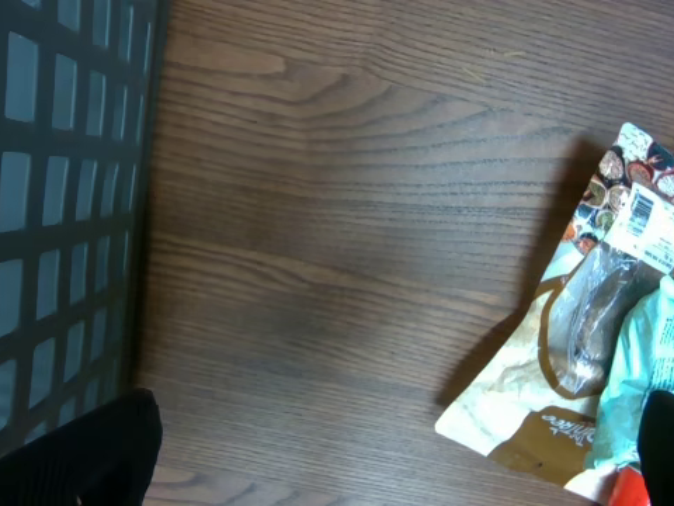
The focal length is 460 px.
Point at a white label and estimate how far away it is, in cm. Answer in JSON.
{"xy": [649, 231], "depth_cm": 26.8}
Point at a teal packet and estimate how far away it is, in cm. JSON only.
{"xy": [667, 323], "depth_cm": 26.2}
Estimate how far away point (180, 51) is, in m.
0.281
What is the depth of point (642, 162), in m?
0.267
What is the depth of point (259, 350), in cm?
30.8
